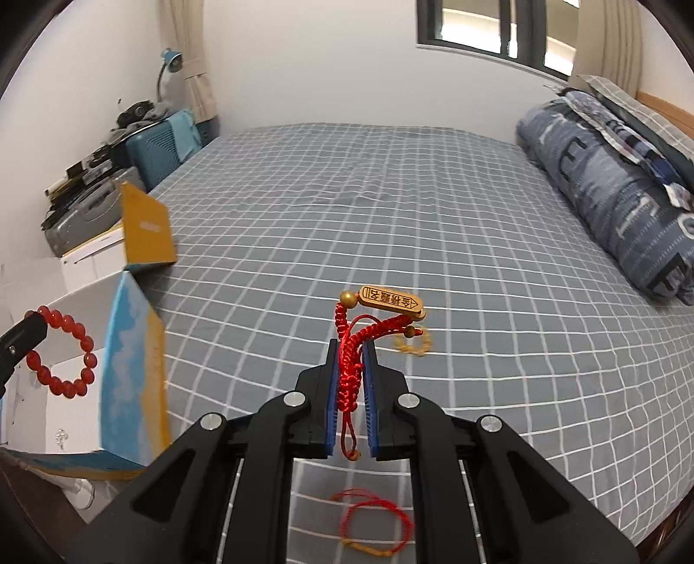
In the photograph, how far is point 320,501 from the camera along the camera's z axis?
18.7 centimetres

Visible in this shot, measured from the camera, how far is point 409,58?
76.2 centimetres

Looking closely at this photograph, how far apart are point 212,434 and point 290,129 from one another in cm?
119.2

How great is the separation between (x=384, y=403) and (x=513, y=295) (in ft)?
1.273

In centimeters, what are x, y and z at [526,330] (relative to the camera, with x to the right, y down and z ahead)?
(24.6, 6.7, 32.2)

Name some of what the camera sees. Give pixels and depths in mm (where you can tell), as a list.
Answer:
- rolled blue quilt [616, 191]
- box [130, 360]
- gold tag [391, 300]: 117 mm
- thin red string bracelet [375, 521]
- red braided cord bracelet [354, 369]

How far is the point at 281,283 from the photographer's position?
40.4 cm

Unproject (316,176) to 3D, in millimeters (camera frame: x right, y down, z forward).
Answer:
(-113, -315, 733)

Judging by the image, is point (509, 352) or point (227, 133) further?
point (227, 133)

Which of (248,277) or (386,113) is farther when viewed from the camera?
(386,113)

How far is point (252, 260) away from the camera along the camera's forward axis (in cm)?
44.8

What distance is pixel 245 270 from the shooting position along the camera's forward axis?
42.7cm

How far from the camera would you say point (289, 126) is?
1.007 m

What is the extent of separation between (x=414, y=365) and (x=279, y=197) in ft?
1.769

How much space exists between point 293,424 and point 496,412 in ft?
0.888

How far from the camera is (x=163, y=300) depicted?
370 mm

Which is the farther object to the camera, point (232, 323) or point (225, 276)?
point (225, 276)

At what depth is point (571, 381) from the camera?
253mm
